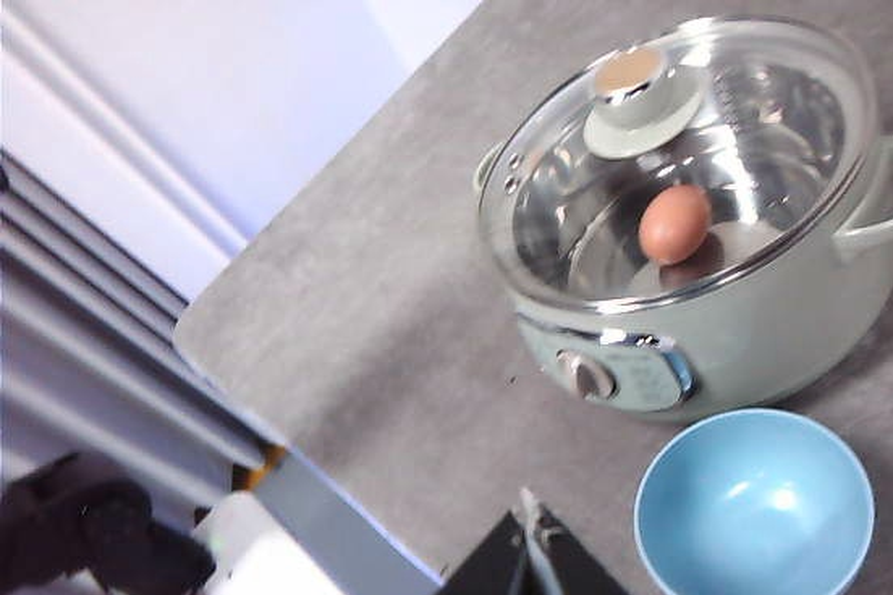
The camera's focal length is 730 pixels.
The estimate for the length of the lid is 23.4 centimeters.
Along the camera's viewing axis, the lid is 48.3 centimeters out.
For the brown egg, the width is 4.5 centimeters.
The depth of the brown egg is 47.1 centimeters.
